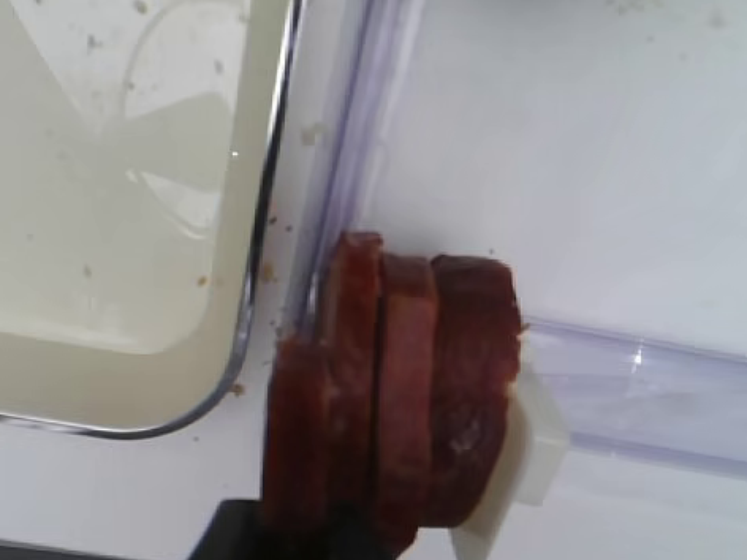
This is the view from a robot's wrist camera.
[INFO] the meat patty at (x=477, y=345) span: 5.1 centimetres
